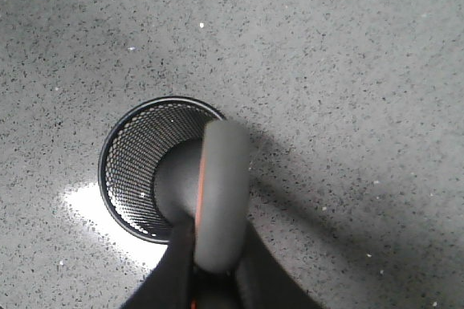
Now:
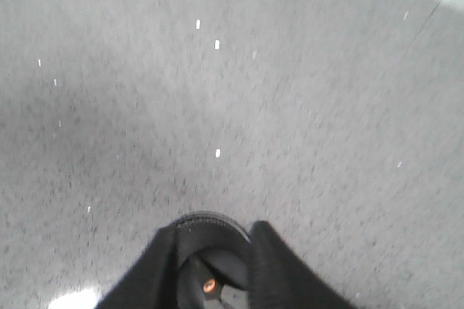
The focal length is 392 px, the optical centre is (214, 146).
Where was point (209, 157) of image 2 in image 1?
[191, 32]
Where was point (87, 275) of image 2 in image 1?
[56, 175]
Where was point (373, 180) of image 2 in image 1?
[394, 45]
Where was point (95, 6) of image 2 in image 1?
out of view
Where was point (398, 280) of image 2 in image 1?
[419, 162]
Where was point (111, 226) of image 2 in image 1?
[78, 119]
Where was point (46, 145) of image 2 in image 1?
out of view
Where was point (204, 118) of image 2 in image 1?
out of view
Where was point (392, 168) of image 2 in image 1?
[419, 29]
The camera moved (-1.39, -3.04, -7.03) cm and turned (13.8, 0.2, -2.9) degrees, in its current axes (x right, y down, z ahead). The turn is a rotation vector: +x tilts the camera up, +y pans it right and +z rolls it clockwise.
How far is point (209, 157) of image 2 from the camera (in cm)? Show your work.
Match in image 1: (191, 32)
Lens distortion: small
With the camera's turn undone = (191, 32) rotated by (-13.8, -0.2, 2.9) degrees = (194, 128)
Shift in y = 128 - 157 = -29 px
Pixels from centre = 128 - 146 = -18 px
Depth = (focal length * move down - pixels from centre * move ahead) / shift = (392 * (-3.04) - (-18) * (-7.03)) / (-29) = (-1191.68 - 126.54) / (-29) = -1318.22 / (-29) = 45.5 cm
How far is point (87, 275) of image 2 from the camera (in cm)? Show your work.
Match in image 1: (56, 175)
Lens distortion: small
With the camera's turn undone = (56, 175) rotated by (-13.8, -0.2, 2.9) degrees = (43, 265)
Shift in x = 43 - 87 = -44 px
Pixels from centre = 43 - 214 = -171 px
Depth = (focal length * move right - pixels from centre * move ahead) / shift = (392 * (-1.39) - (-171) * (-7.03)) / (-44) = (-544.88 - 1202.13) / (-44) = -1747.01 / (-44) = 39.7 cm
